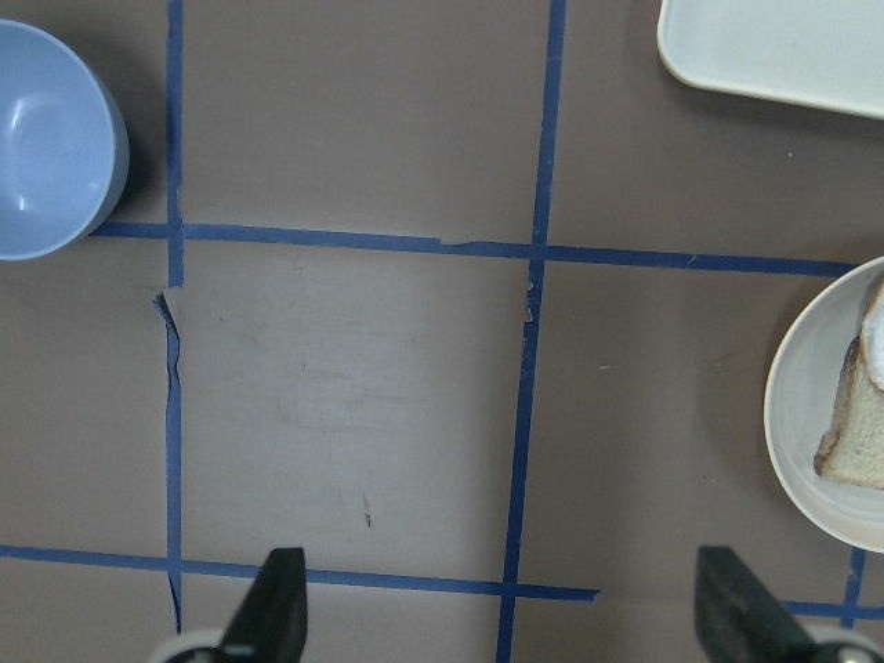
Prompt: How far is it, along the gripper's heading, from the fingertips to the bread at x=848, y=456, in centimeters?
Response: 25.3 centimeters

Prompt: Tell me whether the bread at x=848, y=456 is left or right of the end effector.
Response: right

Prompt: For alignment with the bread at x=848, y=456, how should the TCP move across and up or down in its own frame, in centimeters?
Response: 24.8 centimeters right and 5.1 centimeters down

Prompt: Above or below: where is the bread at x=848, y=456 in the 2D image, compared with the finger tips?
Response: above

